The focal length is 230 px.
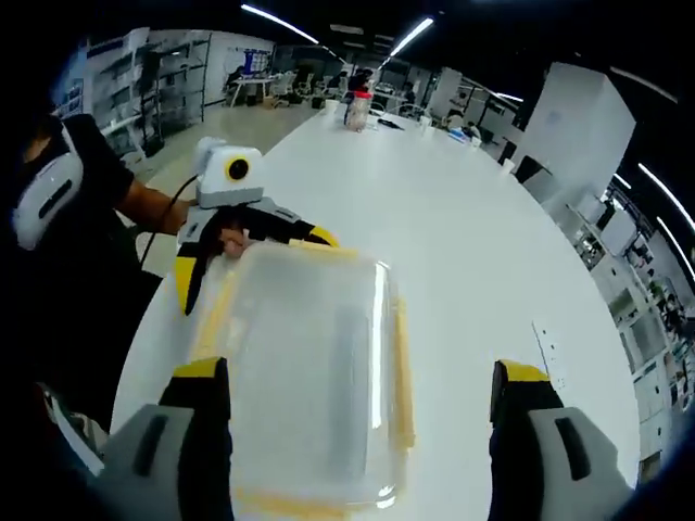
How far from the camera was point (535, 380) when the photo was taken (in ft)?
0.22

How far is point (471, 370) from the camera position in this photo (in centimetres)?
23.2

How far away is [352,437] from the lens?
0.16 metres

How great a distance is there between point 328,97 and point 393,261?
20.259 feet

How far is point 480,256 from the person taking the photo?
1.307 feet

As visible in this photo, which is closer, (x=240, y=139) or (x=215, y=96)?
(x=240, y=139)

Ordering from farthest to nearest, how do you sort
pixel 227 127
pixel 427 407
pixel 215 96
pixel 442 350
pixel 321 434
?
pixel 215 96, pixel 227 127, pixel 442 350, pixel 427 407, pixel 321 434

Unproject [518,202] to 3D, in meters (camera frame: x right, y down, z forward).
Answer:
(0.656, -0.256, 0.758)

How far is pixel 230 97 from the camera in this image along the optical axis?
13.462 ft

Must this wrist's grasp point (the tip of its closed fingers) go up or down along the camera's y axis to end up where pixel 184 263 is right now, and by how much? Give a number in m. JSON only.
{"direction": "up", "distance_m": 0.056}

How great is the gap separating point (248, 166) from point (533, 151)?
3.42 m

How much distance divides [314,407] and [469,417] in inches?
6.57

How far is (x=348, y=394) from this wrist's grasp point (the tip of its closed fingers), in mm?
95

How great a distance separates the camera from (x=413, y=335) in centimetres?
25.2

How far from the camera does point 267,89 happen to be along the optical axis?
4.33 metres

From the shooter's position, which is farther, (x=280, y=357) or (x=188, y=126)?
(x=188, y=126)

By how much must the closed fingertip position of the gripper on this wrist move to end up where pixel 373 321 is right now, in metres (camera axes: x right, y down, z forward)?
(0.004, 0.010, 0.127)

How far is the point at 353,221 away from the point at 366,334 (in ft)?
0.65

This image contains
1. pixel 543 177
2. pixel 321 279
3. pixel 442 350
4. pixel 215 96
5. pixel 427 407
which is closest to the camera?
pixel 427 407

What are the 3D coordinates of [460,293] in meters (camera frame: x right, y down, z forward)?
(0.151, 0.044, 0.318)

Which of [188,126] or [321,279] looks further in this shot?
[188,126]

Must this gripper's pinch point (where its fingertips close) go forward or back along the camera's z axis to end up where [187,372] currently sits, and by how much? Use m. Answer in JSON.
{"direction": "back", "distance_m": 0.057}

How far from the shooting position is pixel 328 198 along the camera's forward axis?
40.9 centimetres

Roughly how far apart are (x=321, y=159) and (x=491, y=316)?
1.671 ft

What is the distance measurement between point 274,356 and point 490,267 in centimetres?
38.7

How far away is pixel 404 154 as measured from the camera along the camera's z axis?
712mm

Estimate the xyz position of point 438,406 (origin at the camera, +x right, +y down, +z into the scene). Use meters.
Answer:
(0.082, 0.149, 0.196)
